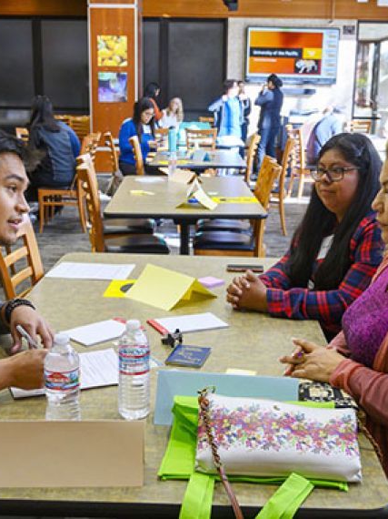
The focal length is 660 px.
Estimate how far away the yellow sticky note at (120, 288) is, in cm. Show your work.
Endpoints: (103, 296), (134, 280)
Actual span ≈ 11.6 cm
Span in the image = sqrt((134 - 103)^2 + (296 - 280)^2) = 35 px
Depth = focal length * actual span / span in the image = 660 * 11.6 / 35 = 218.7 cm
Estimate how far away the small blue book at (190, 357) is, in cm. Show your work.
Endpoints: (169, 354), (208, 358)
Actual span ≈ 9.9 cm
Span in the image = sqrt((208 - 169)^2 + (358 - 354)^2) = 39 px
Depth = focal length * actual span / span in the image = 660 * 9.9 / 39 = 167.5 cm
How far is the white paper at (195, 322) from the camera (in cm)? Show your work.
Endpoints: (155, 327), (222, 319)
Actual span ≈ 19.8 cm
Span in the image = sqrt((222 - 155)^2 + (327 - 319)^2) = 67 px
Depth = focal length * actual span / span in the image = 660 * 19.8 / 67 = 195.0 cm
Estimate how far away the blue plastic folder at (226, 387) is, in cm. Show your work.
Endpoints: (155, 397), (298, 397)
Actual span ≈ 29.5 cm
Span in the image = 298 - 155 = 143 px
Depth = focal length * actual span / span in the image = 660 * 29.5 / 143 = 136.2 cm
